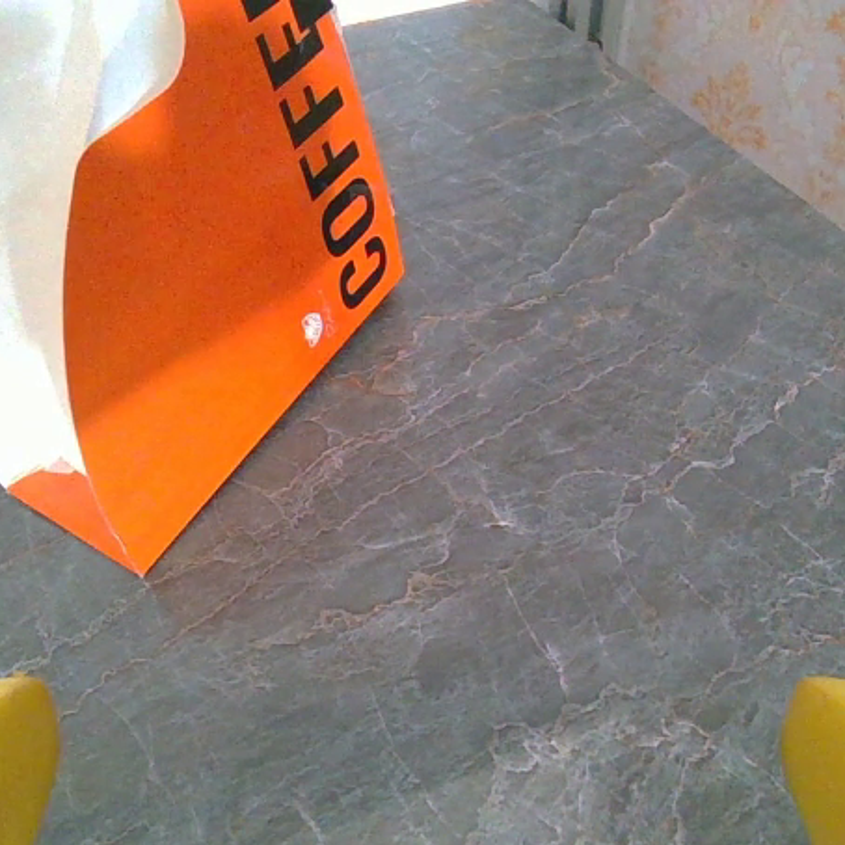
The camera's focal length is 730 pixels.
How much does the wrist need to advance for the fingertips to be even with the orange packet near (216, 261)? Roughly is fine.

0.11 meters

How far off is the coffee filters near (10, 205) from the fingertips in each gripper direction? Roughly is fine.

0.08 meters to the left / 0.05 meters up / 0.08 meters forward

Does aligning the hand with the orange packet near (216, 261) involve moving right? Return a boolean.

false

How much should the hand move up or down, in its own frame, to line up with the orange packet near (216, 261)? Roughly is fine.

0.03 meters up

